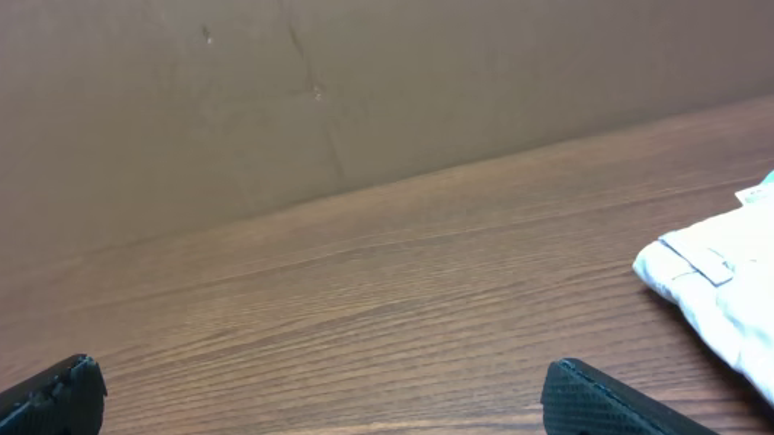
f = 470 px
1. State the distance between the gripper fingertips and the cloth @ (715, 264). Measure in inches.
11.8 inches
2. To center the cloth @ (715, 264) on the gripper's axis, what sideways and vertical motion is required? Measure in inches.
right: 9.2 inches and down: 2.9 inches
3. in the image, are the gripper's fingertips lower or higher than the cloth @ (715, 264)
lower
